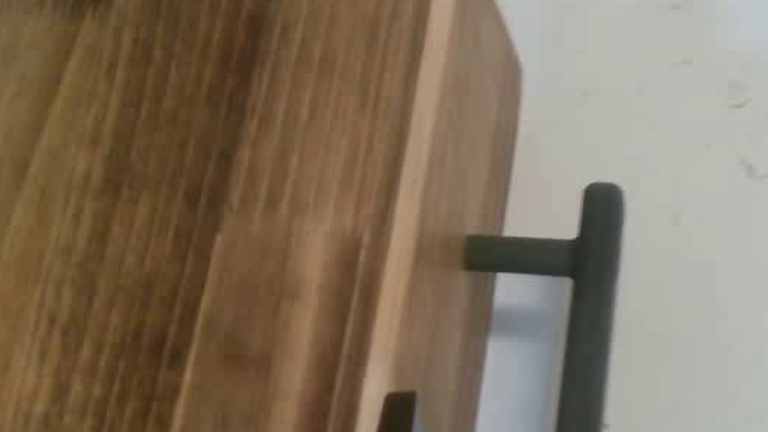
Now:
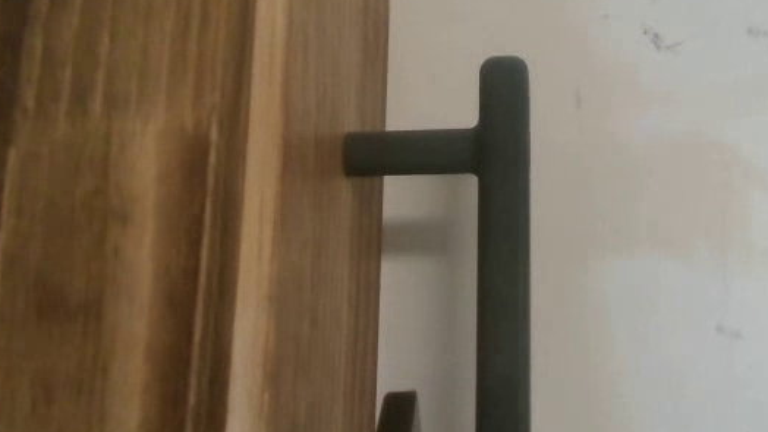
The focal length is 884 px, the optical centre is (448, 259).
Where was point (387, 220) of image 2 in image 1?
[496, 309]
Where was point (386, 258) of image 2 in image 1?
[491, 341]
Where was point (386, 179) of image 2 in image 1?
[498, 275]
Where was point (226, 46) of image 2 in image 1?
[382, 170]
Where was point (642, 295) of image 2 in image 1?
[716, 394]
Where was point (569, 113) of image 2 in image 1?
[665, 227]
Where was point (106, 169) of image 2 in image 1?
[285, 257]
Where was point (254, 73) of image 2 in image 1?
[400, 191]
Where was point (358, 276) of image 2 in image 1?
[467, 351]
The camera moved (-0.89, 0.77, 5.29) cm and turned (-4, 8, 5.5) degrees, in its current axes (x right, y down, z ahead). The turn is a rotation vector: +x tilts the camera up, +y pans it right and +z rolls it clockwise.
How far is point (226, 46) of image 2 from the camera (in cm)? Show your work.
In image 1: (382, 170)
Lens distortion: small
Corrected for the turn = (382, 170) rotated by (4, -8, -5.5) degrees = (243, 118)
Shift in y = 118 − 46 = 72 px
Pixels from centre = 118 − 259 = -141 px
Depth = (focal length × move down − pixels from centre × move ahead) / shift = (884 × 0.77 − (-141) × 5.29) / 72 = (680.68 − (-745.89)) / 72 = 1426.57 / 72 = 19.8 cm
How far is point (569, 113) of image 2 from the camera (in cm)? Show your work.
In image 1: (665, 227)
Lens distortion: small
Corrected for the turn = (665, 227) rotated by (4, -8, -5.5) degrees = (532, 152)
Shift in y = 152 − 113 = 39 px
Pixels from centre = 152 − 259 = -107 px
Depth = (focal length × move down − pixels from centre × move ahead) / shift = (884 × 0.77 − (-107) × 5.29) / 39 = (680.68 − (-566.03)) / 39 = 1246.71 / 39 = 32.0 cm
